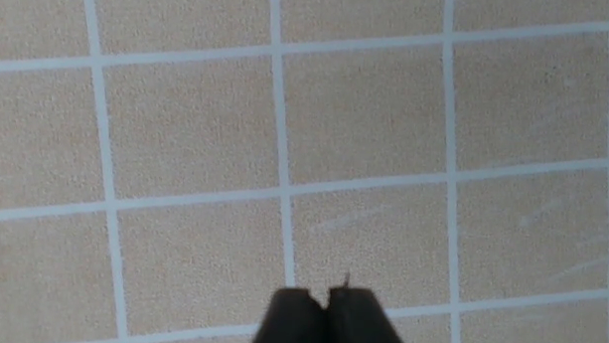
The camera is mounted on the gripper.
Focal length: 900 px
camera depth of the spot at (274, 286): 250 mm
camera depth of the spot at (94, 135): 234 mm
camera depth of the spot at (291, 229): 247 mm
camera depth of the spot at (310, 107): 240 mm
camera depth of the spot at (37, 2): 224 mm
